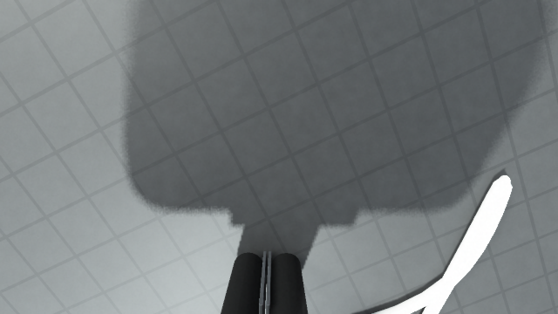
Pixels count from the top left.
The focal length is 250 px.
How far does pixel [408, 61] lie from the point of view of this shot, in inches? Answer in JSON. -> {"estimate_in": 3.7}
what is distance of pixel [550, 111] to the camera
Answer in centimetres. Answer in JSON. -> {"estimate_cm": 9.8}
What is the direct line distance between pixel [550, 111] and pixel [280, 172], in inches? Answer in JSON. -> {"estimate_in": 4.4}
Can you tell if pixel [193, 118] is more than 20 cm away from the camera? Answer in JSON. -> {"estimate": false}
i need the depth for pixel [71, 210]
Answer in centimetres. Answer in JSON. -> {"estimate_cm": 10.4}
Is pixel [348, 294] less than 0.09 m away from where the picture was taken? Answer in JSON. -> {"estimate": false}
